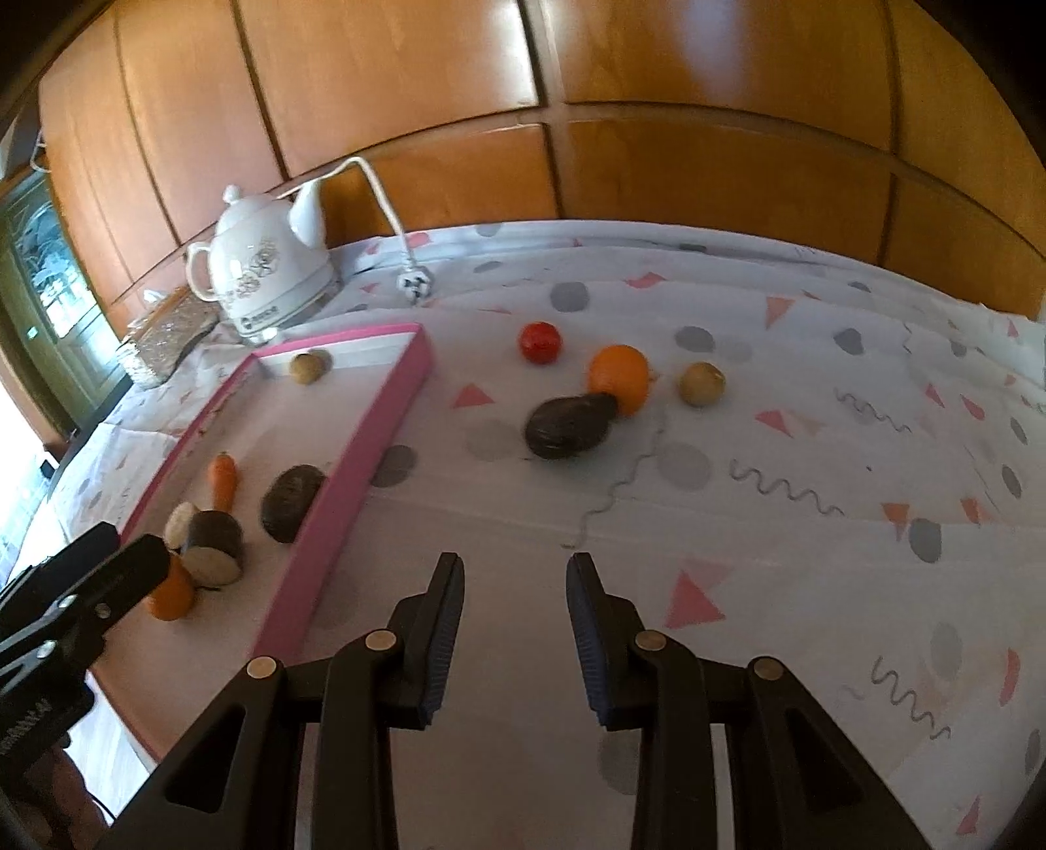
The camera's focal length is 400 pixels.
Input: Turning the image 90 degrees counterclockwise, in which half would the cloth seen at x=844, y=520 land, top or bottom?
Output: Top
Input: Which way would a fan aimed from the white kettle at the tomato seen at x=539, y=340 push the air, right or left as seen by the camera?
Output: Right
Input: If someone at the camera is told to take the leftmost of the two, which do they pick, the orange fruit seen at x=619, y=370 or the white kettle?
Output: The white kettle
Input: Which edge of the photo, left or right, is the cloth seen at x=844, y=520 nearer to?
Output: Right
Input: If the only one of the white kettle and the orange fruit seen at x=619, y=370 left unmoved is the one nearest the lens, is the orange fruit seen at x=619, y=370 left unmoved?
Output: Yes
